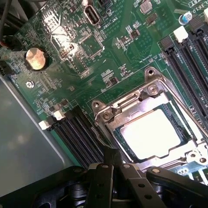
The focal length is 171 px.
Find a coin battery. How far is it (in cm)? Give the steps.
Pixel: (35, 58)
Opposite edges: (30, 48), (44, 68)
Span in pixels = sqrt((44 - 30)**2 + (68 - 48)**2) = 24 px
True span ~ 2.1 cm
Distance from the camera = focal length * true span / span in pixels = 171 * 2.1 / 24 = 15.0 cm
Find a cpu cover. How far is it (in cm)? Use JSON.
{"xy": [130, 106], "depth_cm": 14.7}
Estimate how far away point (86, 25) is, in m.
0.14
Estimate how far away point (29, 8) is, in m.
0.16
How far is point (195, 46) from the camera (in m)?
0.12
